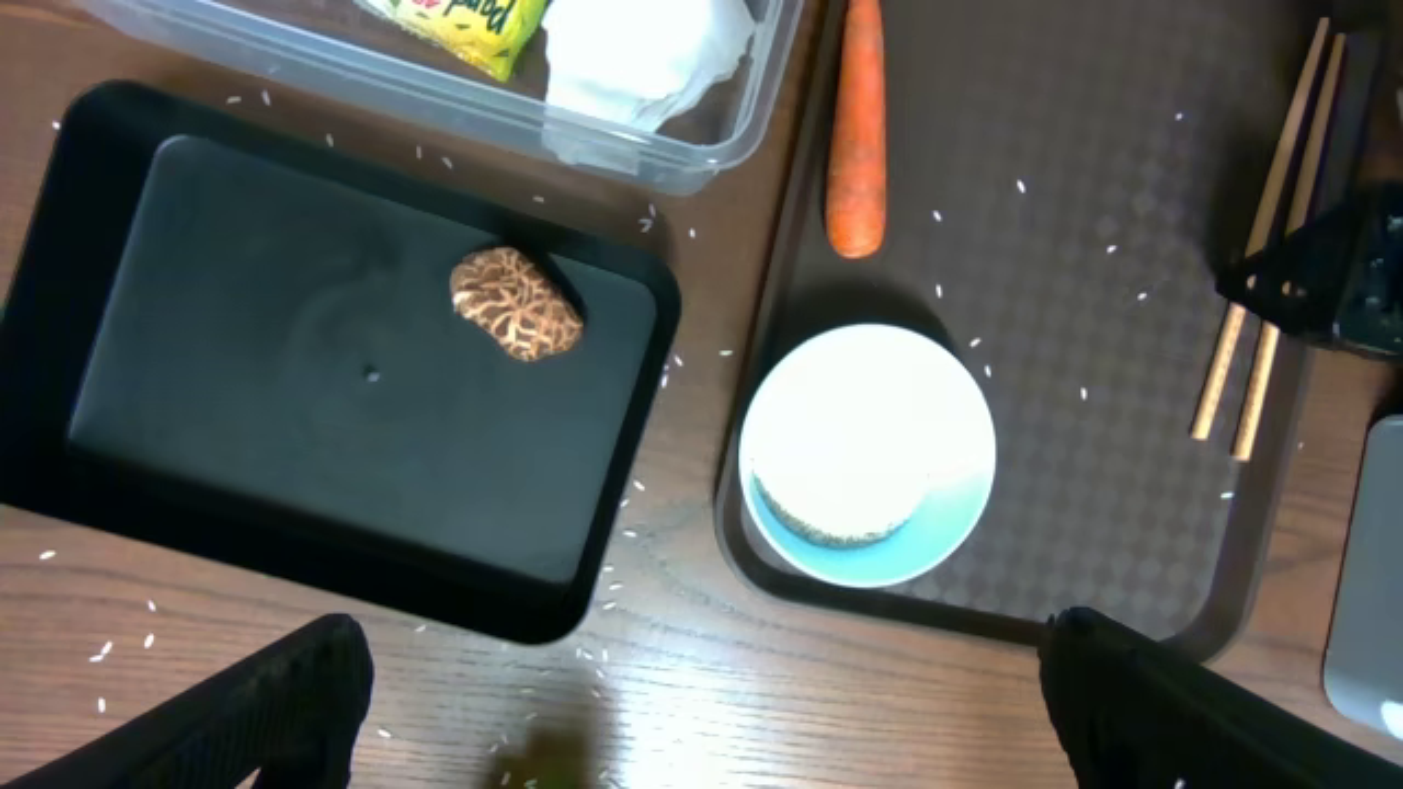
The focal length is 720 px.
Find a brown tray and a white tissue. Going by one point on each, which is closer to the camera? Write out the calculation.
Brown tray: at (1040, 88), depth ≈ 37.3 cm
White tissue: at (641, 53), depth ≈ 32.9 cm
Depths: 32.9 < 37.3
Closer to the camera: white tissue
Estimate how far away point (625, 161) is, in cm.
30.4
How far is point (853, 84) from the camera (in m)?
0.344
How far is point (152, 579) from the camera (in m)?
0.341
